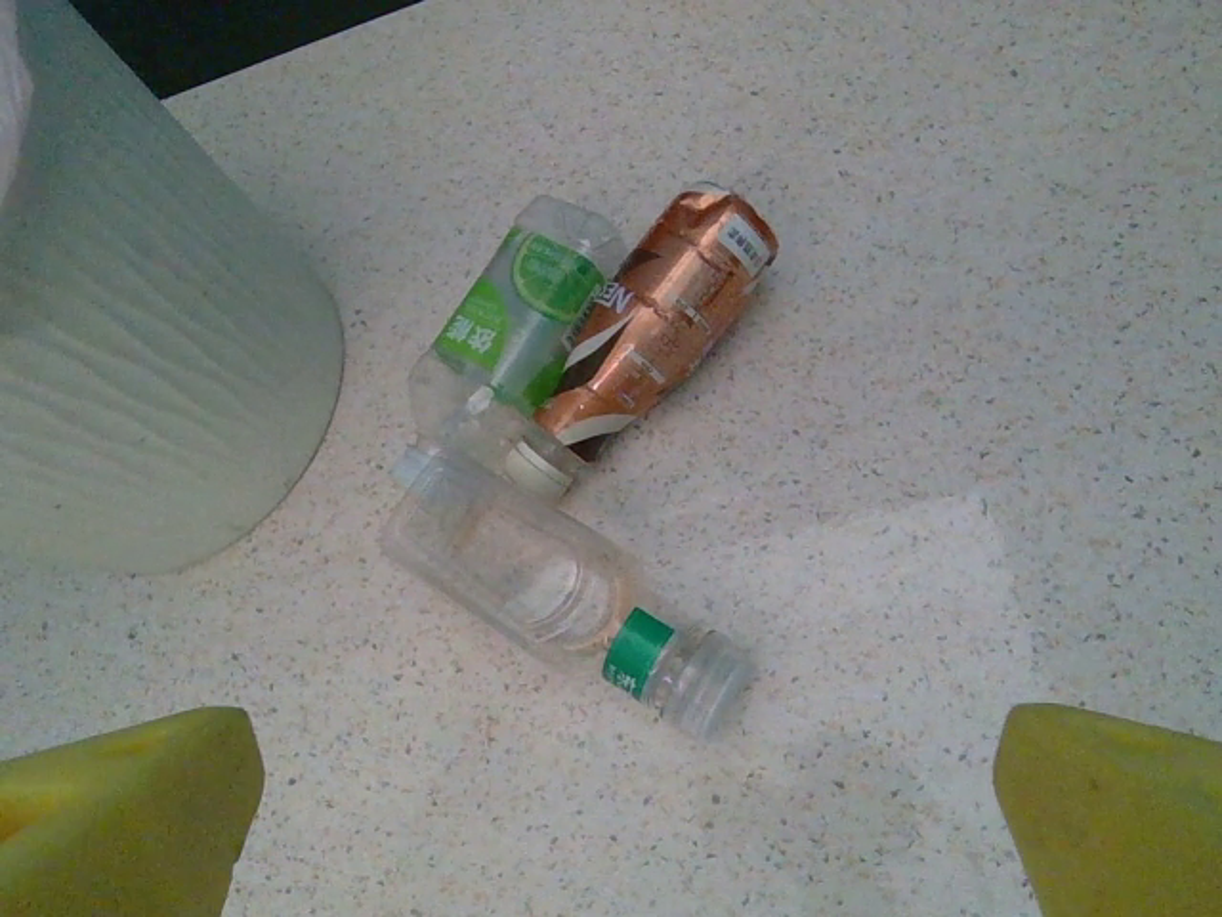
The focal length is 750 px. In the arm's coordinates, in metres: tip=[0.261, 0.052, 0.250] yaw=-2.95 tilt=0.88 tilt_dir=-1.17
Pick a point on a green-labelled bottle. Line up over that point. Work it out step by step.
Green-labelled bottle: pixel (518, 308)
Spot straight below the gripper: (766, 765)
Offset right in the picture ≈ -0.095 m
Offset up in the picture ≈ 0.198 m
Picture right, in the arm's axes = (cos(yaw), sin(yaw)) = (cos(-2.95), sin(-2.95)) = (-0.982, -0.190)
Picture up, in the arm's axes = (-sin(yaw), cos(yaw)) = (0.190, -0.982)
Move = offset right * picture right + offset up * picture up = -0.095 * (-0.982, -0.190) + 0.198 * (0.190, -0.982) = (0.131, -0.176) m
New position = tip + move = (0.261, 0.052) + (0.131, -0.176) = (0.392, -0.124) m
Length of the move = sqrt(0.131^2 + (-0.176)^2) = 0.219 m
Lined up before moving (within 0.02 m)? 0.219 >= 0.02, so no
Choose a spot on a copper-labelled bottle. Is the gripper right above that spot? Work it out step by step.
Copper-labelled bottle: pixel (650, 325)
Spot straight below the gripper: (766, 765)
Offset right in the picture ≈ -0.033 m
Offset up in the picture ≈ 0.181 m
Picture right, in the arm's axes = (cos(yaw), sin(yaw)) = (cos(-2.95), sin(-2.95)) = (-0.982, -0.190)
Picture up, in the arm's axes = (-sin(yaw), cos(yaw)) = (0.190, -0.982)
Move = offset right * picture right + offset up * picture up = -0.033 * (-0.982, -0.190) + 0.181 * (0.190, -0.982) = (0.067, -0.171) m
New position = tip + move = (0.261, 0.052) + (0.067, -0.171) = (0.328, -0.119) m
Length of the move = sqrt(0.067^2 + (-0.171)^2) = 0.184 m
Lined up (within 0.02 m)? 0.184 >= 0.02, so no
